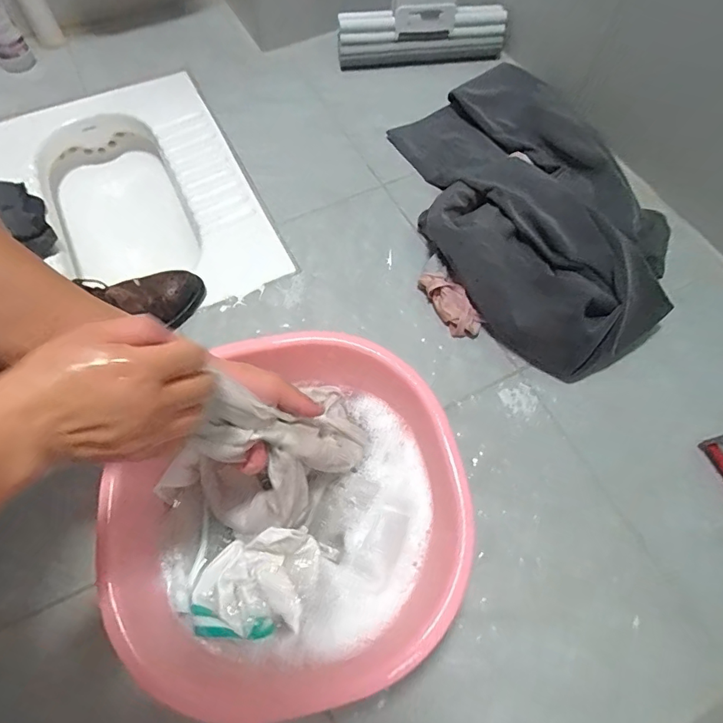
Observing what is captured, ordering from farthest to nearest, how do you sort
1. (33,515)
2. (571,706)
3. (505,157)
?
(505,157), (33,515), (571,706)

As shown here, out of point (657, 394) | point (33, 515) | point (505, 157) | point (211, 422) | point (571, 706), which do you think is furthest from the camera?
point (505, 157)

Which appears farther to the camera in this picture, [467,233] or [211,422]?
[467,233]

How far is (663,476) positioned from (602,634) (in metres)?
0.20

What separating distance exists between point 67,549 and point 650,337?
79.6cm

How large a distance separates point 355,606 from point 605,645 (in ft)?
0.91

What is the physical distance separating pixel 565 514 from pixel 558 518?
1.0cm

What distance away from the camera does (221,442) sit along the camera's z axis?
14.86 inches

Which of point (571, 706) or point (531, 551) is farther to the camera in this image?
point (531, 551)

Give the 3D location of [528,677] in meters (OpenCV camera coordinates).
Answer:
(0.173, 0.328, 0.472)

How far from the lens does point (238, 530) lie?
0.46m

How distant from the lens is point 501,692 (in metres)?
0.47

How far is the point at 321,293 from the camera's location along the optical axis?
0.70 metres

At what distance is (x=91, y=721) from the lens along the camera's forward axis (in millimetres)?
462

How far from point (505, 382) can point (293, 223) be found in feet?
1.39

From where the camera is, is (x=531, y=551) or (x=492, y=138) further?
(x=492, y=138)

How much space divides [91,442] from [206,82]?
94.9 cm

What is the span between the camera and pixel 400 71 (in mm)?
950

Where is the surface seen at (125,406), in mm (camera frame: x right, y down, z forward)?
(-148, 28, 283)

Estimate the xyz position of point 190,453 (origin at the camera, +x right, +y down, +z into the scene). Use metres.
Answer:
(-0.190, 0.102, 0.504)

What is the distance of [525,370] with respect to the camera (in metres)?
0.63

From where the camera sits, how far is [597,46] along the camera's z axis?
29.36 inches

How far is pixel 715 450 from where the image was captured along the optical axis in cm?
55.6
